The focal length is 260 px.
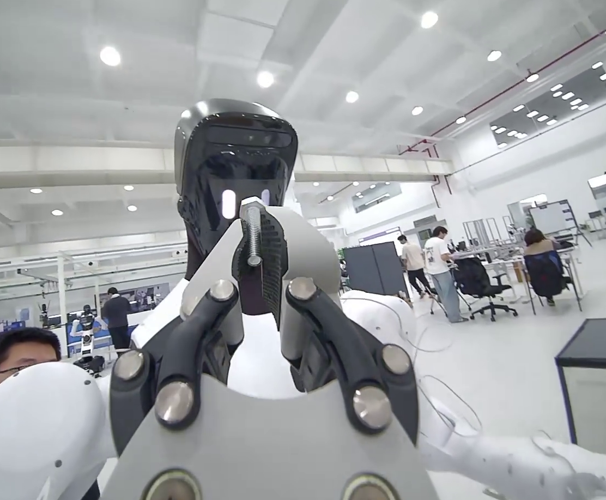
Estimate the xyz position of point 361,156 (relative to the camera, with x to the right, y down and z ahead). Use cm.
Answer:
(144.1, -237.5, 664.5)

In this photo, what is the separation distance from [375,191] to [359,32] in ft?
13.31

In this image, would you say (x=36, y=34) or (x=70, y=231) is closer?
(x=36, y=34)

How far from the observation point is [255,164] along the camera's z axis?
1.069 feet

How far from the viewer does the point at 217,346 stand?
0.08 metres

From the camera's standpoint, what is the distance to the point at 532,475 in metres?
0.37

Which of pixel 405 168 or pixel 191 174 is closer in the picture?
pixel 191 174

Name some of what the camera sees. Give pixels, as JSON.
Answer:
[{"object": "small threaded bolt", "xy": [251, 235]}]

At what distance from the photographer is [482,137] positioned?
6709 millimetres

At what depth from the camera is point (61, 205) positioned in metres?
4.74

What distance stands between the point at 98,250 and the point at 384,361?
6540 millimetres

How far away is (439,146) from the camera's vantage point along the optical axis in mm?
7488

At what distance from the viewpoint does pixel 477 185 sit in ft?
22.53

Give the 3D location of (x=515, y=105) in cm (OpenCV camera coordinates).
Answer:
(500.2, -334.9, 594.5)

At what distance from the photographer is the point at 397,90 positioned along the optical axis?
4901 millimetres

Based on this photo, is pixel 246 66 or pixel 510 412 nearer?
pixel 510 412

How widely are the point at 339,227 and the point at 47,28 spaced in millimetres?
6123

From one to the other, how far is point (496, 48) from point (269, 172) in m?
6.44
